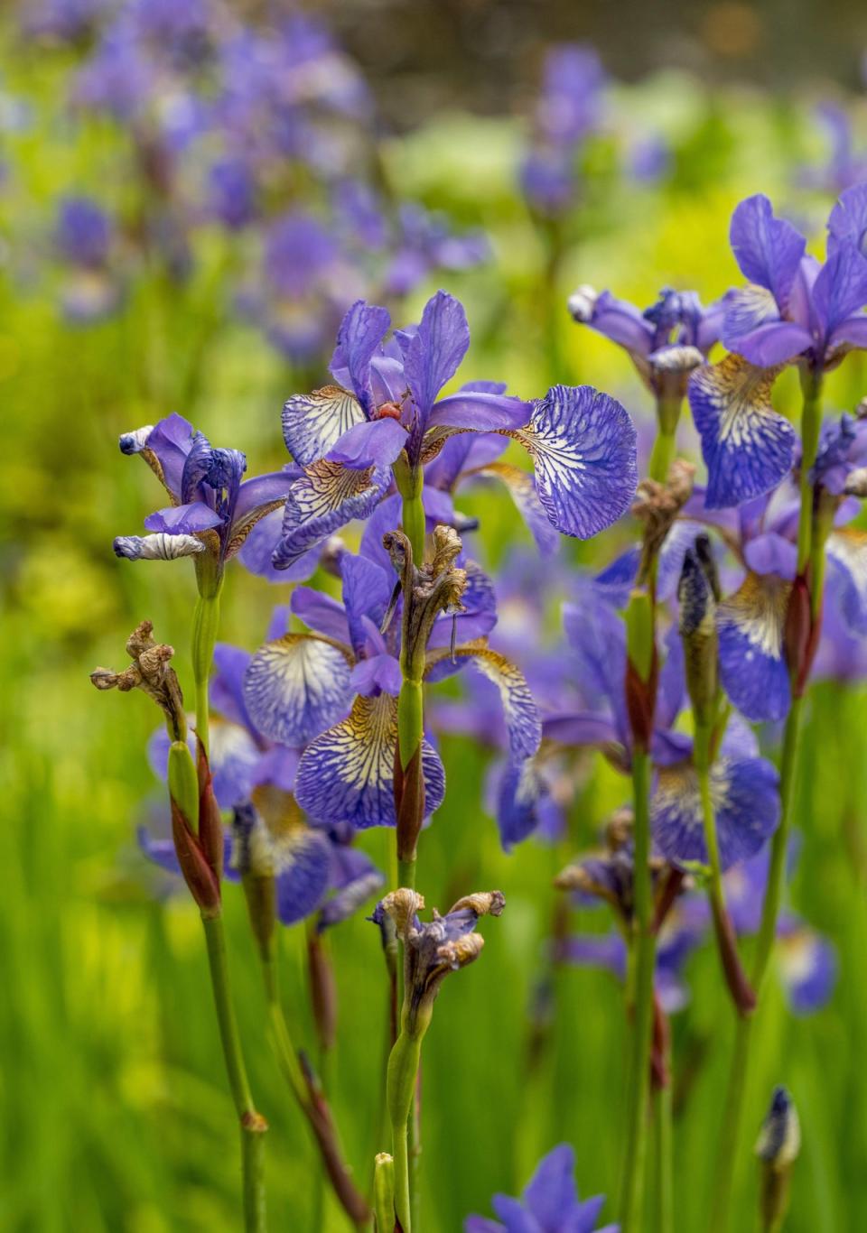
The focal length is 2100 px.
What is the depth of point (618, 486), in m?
0.393
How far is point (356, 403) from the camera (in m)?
0.415
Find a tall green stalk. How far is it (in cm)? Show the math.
Position in the image: (785, 820)
Opposite edges: (722, 1227), (815, 376)
Apparent size = √((815 - 722)² + (1227 - 376)²) = 856 px
Actual size ≈ 19.0 cm
Distance from the camera = focal length × actual size / apparent size = 2100 × 19.0 / 856 = 46.6 cm
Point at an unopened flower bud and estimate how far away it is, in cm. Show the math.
Position in the image: (699, 637)
Opposite edges: (692, 549), (705, 727)
Apparent size = √((705 - 692)² + (727 - 549)²) = 178 px
Actual size ≈ 3.8 cm
Distance from the camera = focal length × actual size / apparent size = 2100 × 3.8 / 178 = 44.8 cm
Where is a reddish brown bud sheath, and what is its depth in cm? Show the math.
Position in the image: (209, 816)
Opposite edges: (196, 737), (218, 882)
Apparent size = √((218 - 196)² + (882 - 737)²) = 147 px
Actual size ≈ 2.9 cm
Distance from the camera = focal length × actual size / apparent size = 2100 × 2.9 / 147 = 41.4 cm
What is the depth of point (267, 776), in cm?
47.6
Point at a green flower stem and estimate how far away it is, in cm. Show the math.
Position in the image: (204, 657)
Opposite edges: (205, 752), (206, 595)
Apparent size = √((206 - 205)² + (752 - 595)²) = 157 px
Actual size ≈ 3.0 cm
Distance from the camera = focal length × actual size / apparent size = 2100 × 3.0 / 157 = 40.1 cm
